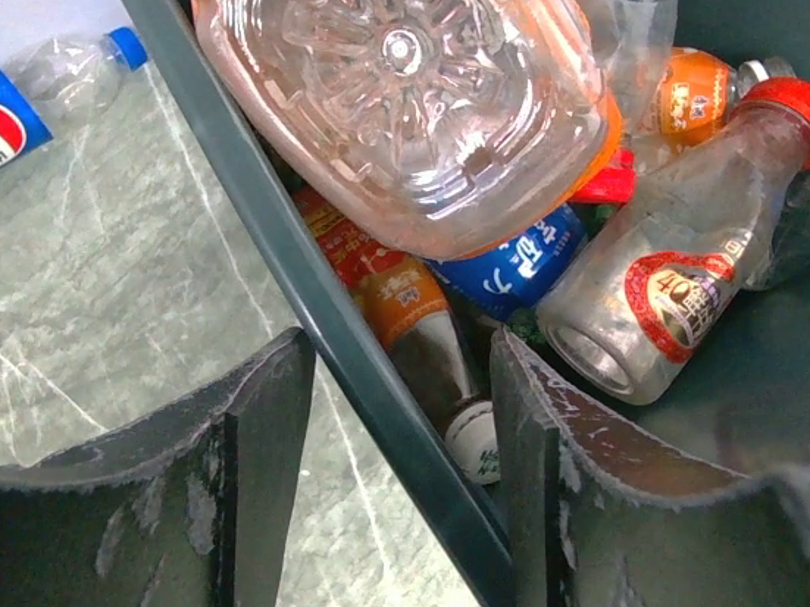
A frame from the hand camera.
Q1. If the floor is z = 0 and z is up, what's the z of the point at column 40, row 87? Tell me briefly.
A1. The point at column 40, row 87 is 1.4 in above the floor.

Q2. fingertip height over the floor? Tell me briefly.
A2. The tool tip's height over the floor is 12.9 in.

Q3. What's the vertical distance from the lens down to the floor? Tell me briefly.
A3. The lens's height over the floor is 18.7 in.

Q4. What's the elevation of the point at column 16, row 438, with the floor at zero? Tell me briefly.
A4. The point at column 16, row 438 is 0.0 in above the floor.

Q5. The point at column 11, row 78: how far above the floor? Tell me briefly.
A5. Relative to the floor, the height of the point at column 11, row 78 is 1.7 in.

